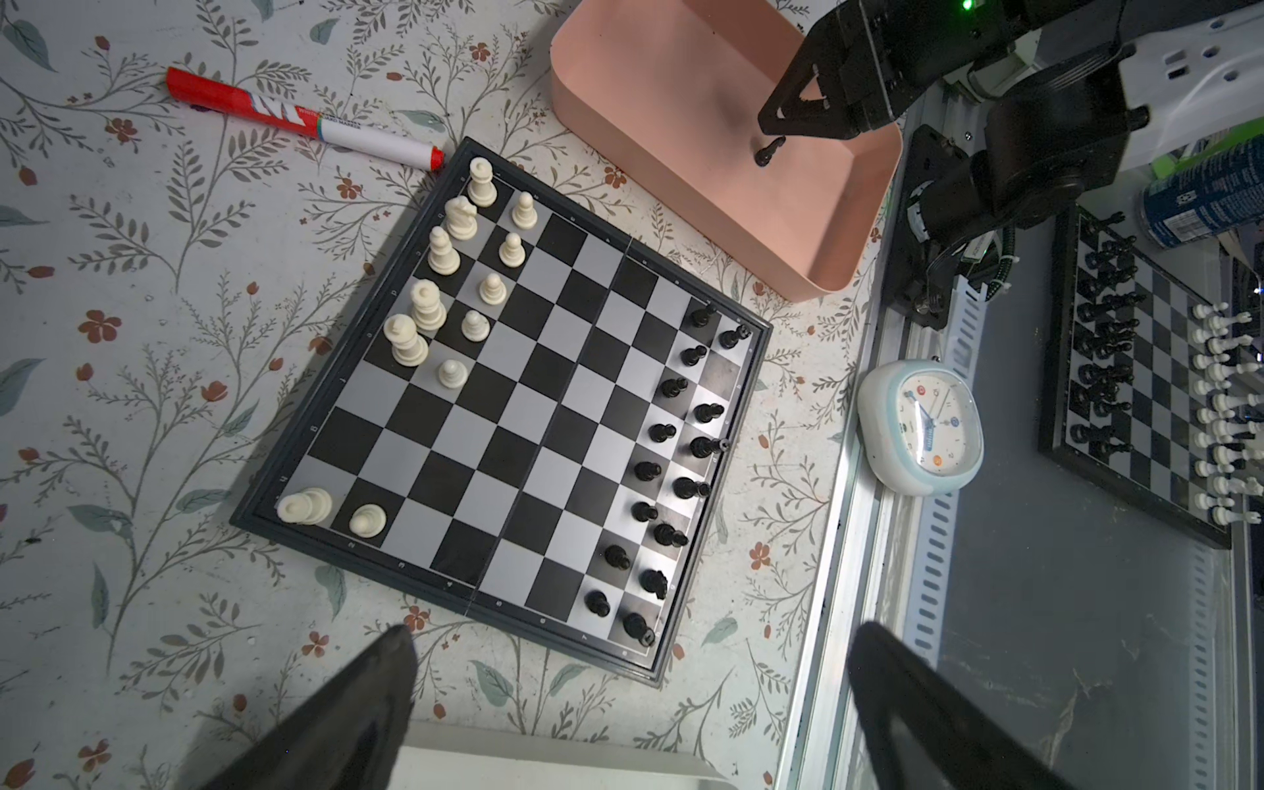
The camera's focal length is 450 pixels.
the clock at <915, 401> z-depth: 36.0 cm
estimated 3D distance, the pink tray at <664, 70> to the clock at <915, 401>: 32.9 cm
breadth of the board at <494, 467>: 24.8 cm
